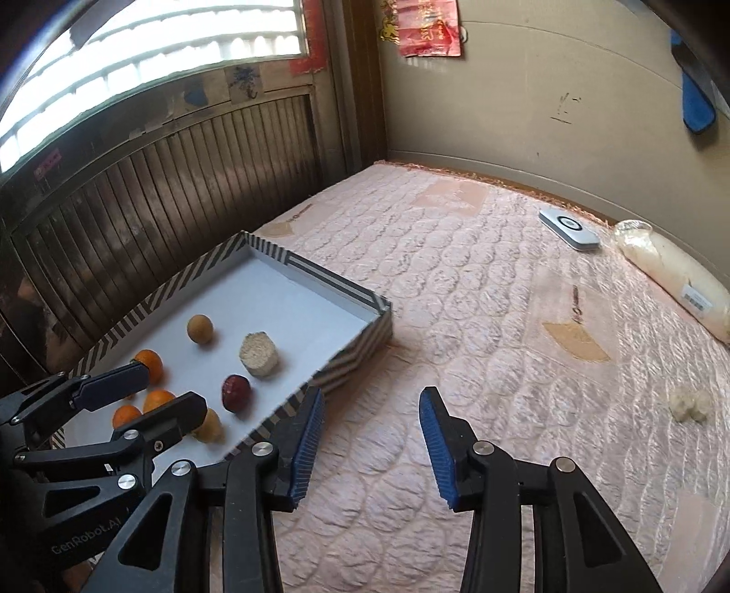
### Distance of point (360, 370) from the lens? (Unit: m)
I'd estimate 0.20m.

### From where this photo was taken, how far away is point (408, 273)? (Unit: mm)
Maybe 277mm.

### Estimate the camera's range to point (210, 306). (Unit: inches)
It's 11in away.

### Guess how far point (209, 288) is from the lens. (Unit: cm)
29cm, roughly.

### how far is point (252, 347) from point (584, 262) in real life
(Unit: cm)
It comes to 38cm.

